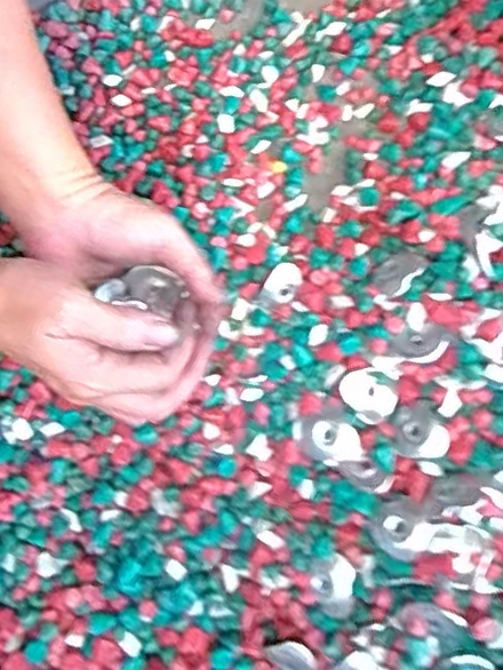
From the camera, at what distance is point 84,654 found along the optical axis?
496mm

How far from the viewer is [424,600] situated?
1.543ft

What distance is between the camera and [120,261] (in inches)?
15.92

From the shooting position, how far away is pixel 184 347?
0.368 metres

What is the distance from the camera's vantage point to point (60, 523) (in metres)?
0.502

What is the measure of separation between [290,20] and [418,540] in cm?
37.4

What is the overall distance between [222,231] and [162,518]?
0.656 ft

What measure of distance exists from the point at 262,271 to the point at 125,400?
0.180 m

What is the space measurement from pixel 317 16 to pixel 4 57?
285 mm

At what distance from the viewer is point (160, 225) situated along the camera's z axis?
38.7 cm

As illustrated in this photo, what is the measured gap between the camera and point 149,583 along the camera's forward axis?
0.497m

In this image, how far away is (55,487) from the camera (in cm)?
50.6

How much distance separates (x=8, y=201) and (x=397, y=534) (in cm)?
30.6

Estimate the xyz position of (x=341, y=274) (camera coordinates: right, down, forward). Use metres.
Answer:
(0.062, -0.045, 0.511)

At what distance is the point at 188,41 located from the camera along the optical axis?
20.37 inches

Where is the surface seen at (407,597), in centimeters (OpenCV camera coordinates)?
(9.0, 15.1, 47.6)

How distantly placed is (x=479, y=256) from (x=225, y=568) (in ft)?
0.873

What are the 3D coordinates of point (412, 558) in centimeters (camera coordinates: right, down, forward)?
(9.5, 13.0, 47.9)

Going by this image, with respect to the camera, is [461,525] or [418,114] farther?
[418,114]

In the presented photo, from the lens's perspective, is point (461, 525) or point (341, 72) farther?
point (341, 72)
